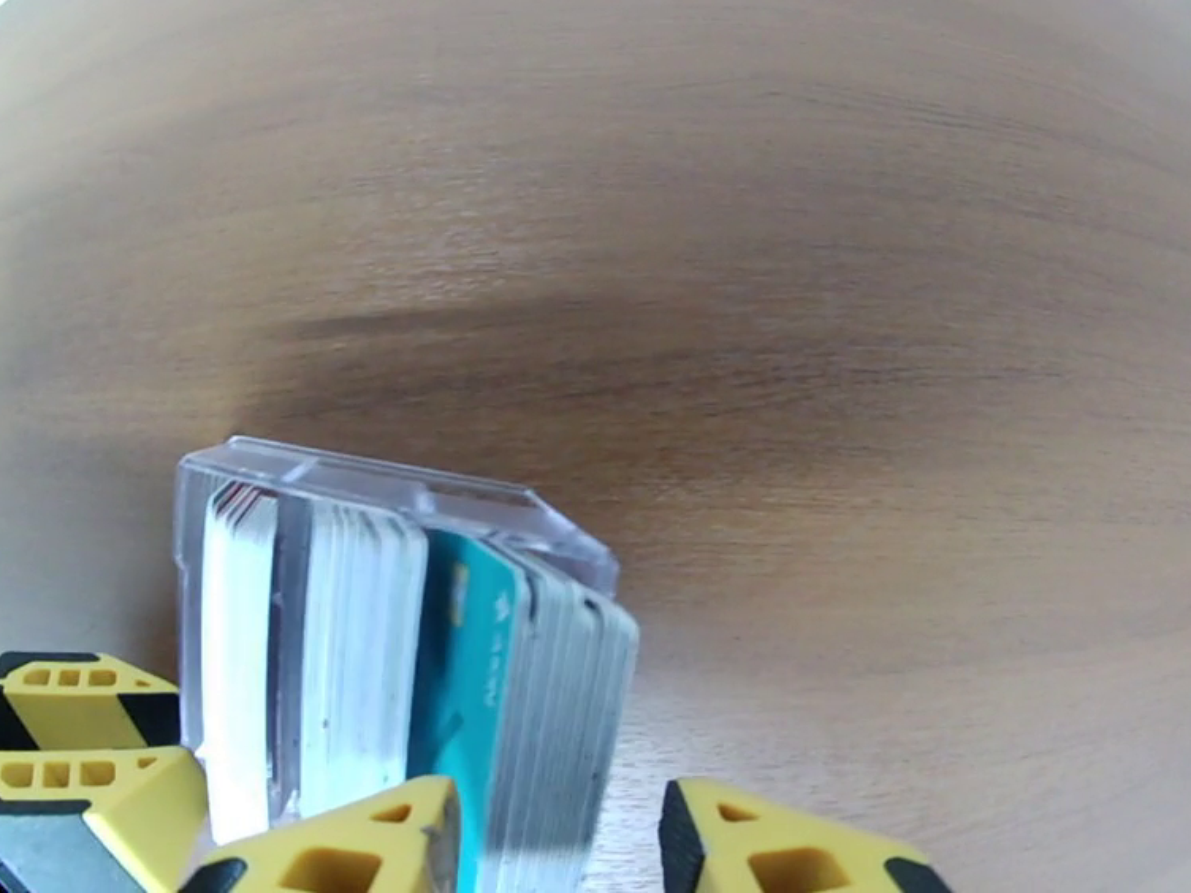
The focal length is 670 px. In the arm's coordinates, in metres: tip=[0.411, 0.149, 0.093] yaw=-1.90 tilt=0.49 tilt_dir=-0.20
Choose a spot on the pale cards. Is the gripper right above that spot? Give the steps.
Pale cards: pixel (559, 691)
Where the gripper would land: (605, 759)
Error right in the picture ~ -0.007 m
Error up in the picture ~ 0.014 m
Picture right, in the arm's axes = (cos(yaw), sin(yaw)) = (cos(-1.90), sin(-1.90)) = (-0.323, -0.946)
Picture up, in the arm's axes = (-sin(yaw), cos(yaw)) = (0.946, -0.323)
Move = error right * picture right + error up * picture up = -0.007 * (-0.323, -0.946) + 0.014 * (0.946, -0.323) = (0.016, 0.002) m
New position = tip + move = (0.411, 0.149) + (0.016, 0.002) = (0.427, 0.151) m
Distance to move = sqrt(0.016**2 + 0.002**2) = 0.016 m
Lined up (within 0.02 m)? 0.016 < 0.02, so yes
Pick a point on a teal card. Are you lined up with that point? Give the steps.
Teal card: pixel (455, 676)
Where the gripper would land: (605, 759)
Error right in the picture ~ -0.024 m
Error up in the picture ~ 0.013 m
Picture right, in the arm's axes = (cos(yaw), sin(yaw)) = (cos(-1.90), sin(-1.90)) = (-0.323, -0.946)
Picture up, in the arm's axes = (-sin(yaw), cos(yaw)) = (0.946, -0.323)
Move = error right * picture right + error up * picture up = -0.024 * (-0.323, -0.946) + 0.013 * (0.946, -0.323) = (0.020, 0.019) m
New position = tip + move = (0.411, 0.149) + (0.020, 0.019) = (0.431, 0.168) m
Distance to move = sqrt(0.020**2 + 0.019**2) = 0.028 m
Lined up (within 0.02 m)? 0.028 >= 0.02, so no
